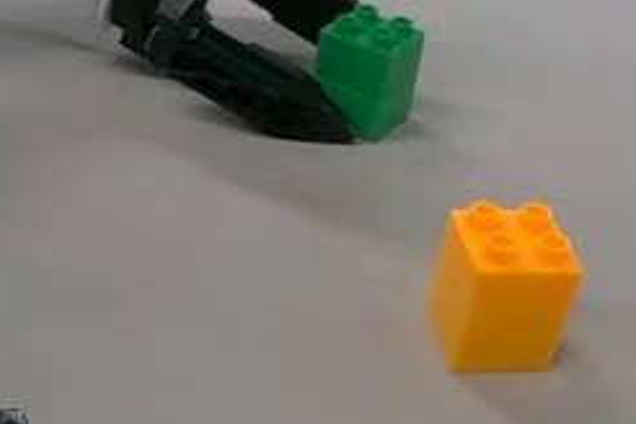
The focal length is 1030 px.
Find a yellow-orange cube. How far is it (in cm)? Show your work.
Location: (513, 272)
Endpoints: (508, 210), (508, 371)
Size in the image = 371 - 210 = 161 px
True size ≈ 4.6 cm
Depth = focal length × true size / size in the image = 1030 × 4.6 / 161 = 29.4 cm
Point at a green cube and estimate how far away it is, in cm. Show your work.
Location: (368, 60)
Endpoints: (355, 131), (377, 9)
Size in the image = √((377 - 355)² + (131 - 9)²) = 124 px
True size ≈ 4.7 cm
Depth = focal length × true size / size in the image = 1030 × 4.7 / 124 = 39.0 cm
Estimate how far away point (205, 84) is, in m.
0.387
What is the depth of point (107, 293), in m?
0.307
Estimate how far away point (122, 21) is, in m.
0.393
